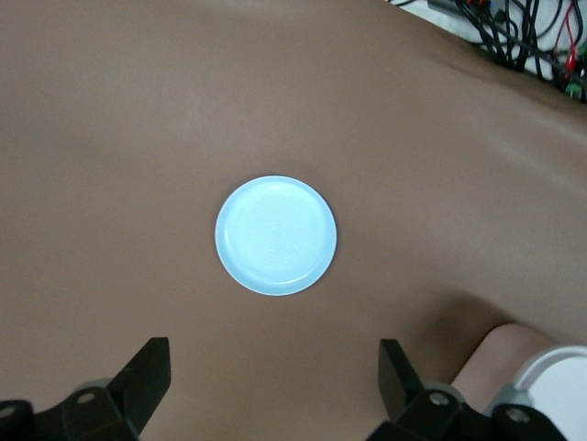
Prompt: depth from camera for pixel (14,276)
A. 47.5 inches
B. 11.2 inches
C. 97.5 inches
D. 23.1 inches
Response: D

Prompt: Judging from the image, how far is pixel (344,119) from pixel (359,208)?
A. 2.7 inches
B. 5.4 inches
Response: B

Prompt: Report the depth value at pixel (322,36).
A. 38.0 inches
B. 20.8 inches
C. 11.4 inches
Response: B

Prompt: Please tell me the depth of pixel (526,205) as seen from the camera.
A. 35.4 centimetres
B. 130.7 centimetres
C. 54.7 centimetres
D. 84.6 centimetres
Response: C

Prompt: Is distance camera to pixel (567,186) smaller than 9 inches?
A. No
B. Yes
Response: A

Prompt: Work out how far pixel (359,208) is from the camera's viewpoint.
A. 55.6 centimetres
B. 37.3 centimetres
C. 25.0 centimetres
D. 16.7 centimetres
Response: A

